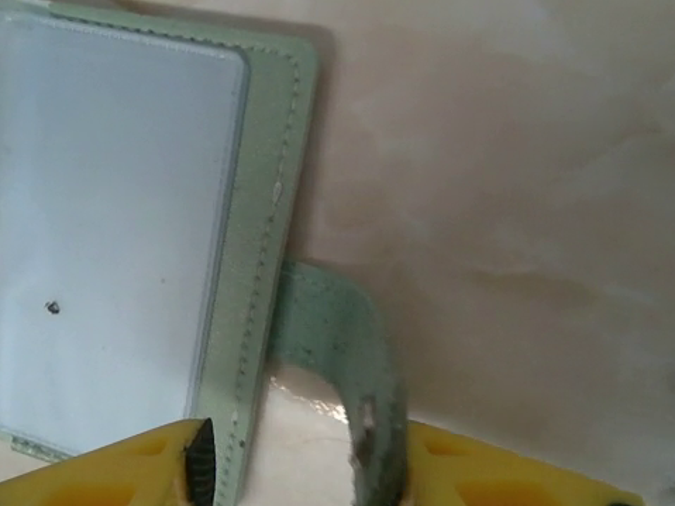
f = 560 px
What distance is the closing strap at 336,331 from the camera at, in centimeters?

11.1 cm

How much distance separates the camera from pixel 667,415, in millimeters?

105 mm

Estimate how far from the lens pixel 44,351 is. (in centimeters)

12.2 cm

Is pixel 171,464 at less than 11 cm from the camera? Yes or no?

Yes

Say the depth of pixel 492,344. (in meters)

0.108 m

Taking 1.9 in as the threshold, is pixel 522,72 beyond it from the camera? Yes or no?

Yes

